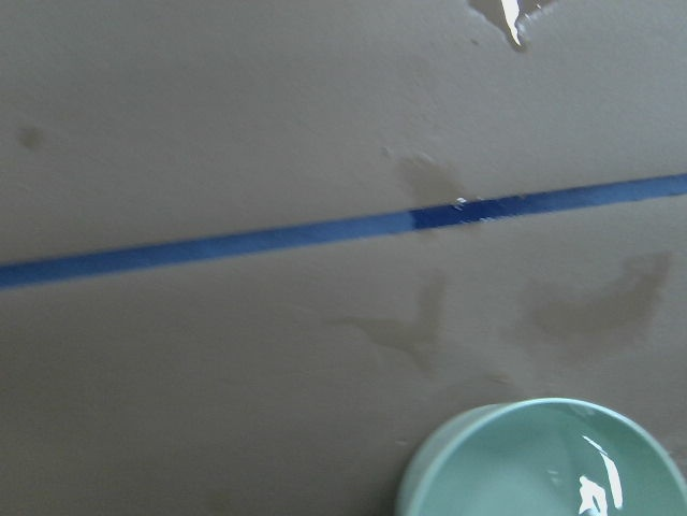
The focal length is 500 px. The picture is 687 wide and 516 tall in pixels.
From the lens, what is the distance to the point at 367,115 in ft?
0.747

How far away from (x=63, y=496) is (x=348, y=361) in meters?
0.125

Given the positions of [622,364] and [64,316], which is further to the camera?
[622,364]

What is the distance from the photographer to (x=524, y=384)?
0.230 meters

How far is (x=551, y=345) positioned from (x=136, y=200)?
0.196m

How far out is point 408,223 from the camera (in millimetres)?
227

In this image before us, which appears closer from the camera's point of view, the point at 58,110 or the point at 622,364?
the point at 58,110

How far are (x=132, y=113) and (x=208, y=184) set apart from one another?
43 mm

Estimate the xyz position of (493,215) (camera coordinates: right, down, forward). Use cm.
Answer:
(7.0, -2.1, 23.3)

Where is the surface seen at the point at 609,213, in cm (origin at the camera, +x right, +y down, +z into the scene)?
(12.9, -2.3, 24.2)

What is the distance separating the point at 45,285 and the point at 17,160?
0.052 metres

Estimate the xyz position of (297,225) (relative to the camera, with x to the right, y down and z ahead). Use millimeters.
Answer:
(-20, -16, 219)

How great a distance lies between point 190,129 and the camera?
8.45 inches

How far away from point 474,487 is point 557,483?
0.125 ft

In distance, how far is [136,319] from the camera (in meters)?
0.206

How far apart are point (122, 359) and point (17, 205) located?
75mm

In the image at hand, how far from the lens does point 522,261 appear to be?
234 millimetres

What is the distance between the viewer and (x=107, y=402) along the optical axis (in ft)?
0.662

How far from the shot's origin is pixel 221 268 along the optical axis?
0.213 metres

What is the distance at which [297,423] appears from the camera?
0.213 metres

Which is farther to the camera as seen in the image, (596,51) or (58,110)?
(596,51)
